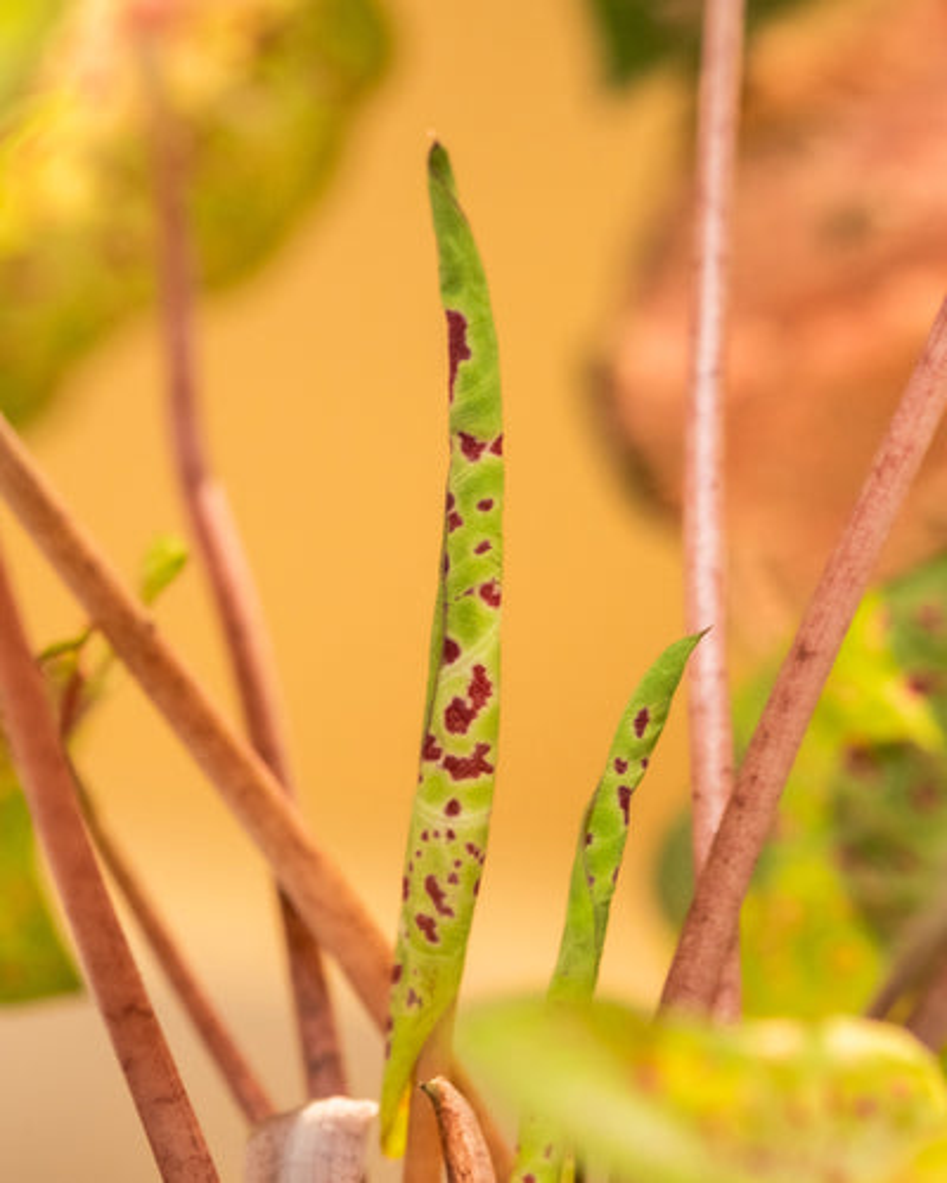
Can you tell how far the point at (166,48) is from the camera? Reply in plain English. The point at (166,48) lies at roughly 11.5in from the camera.
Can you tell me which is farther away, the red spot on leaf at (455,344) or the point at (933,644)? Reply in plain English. Of the two, the red spot on leaf at (455,344) and the point at (933,644), the farther is the point at (933,644).
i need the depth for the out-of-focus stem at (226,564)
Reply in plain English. From the lens, the out-of-focus stem at (226,564) is about 8.5in away.
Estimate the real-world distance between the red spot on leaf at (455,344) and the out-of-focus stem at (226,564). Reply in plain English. A string stretched from the red spot on leaf at (455,344) to the out-of-focus stem at (226,564) would measure 2.7in.
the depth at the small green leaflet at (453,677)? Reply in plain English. From where the picture was taken, the small green leaflet at (453,677) is about 6.2in away.
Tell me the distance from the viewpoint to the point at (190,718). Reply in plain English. The distance from the camera to the point at (190,718) comes out to 6.8in.
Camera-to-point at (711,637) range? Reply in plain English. The photo places the point at (711,637) at a depth of 7.1in.
